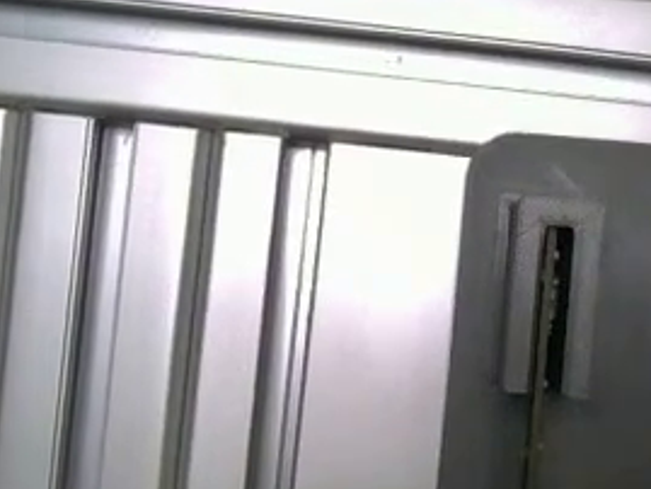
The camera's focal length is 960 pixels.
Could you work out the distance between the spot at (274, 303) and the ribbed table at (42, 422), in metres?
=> approx 0.054 metres
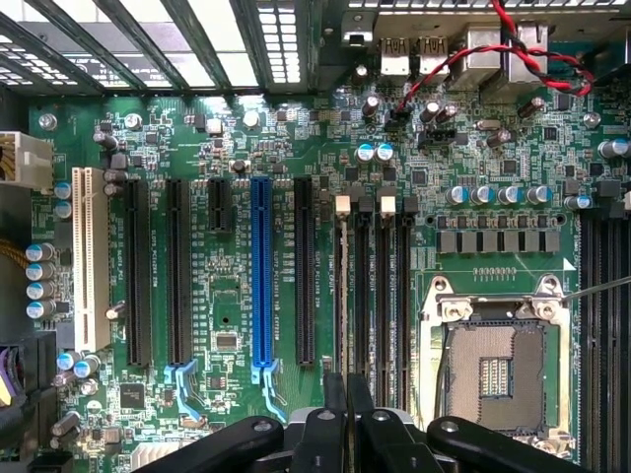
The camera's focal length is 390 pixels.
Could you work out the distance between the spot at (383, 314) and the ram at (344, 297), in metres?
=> approx 0.021 metres
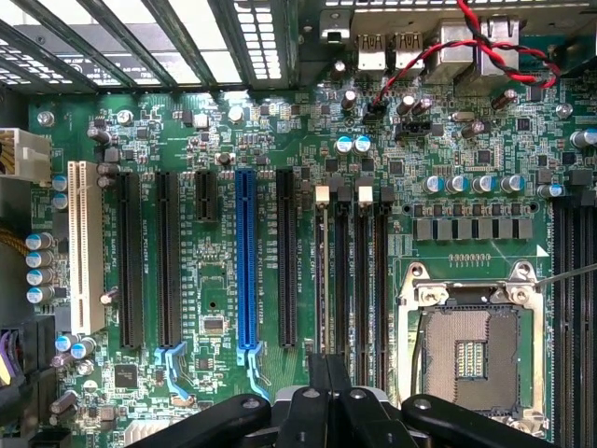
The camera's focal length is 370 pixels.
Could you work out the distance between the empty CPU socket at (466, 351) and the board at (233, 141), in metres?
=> approx 0.165 metres
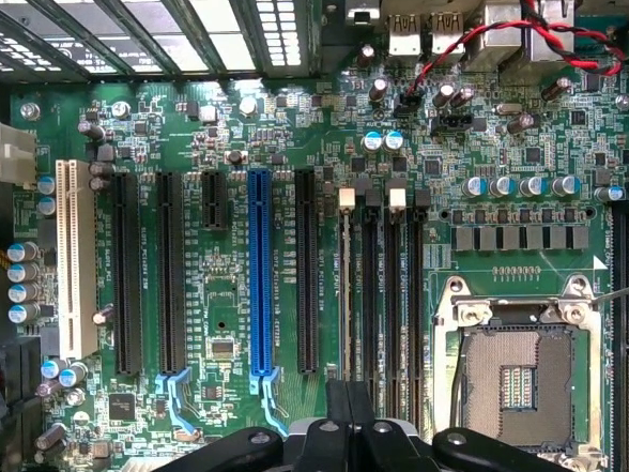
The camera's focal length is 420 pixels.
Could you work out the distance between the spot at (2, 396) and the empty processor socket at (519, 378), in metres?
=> approx 0.222 metres
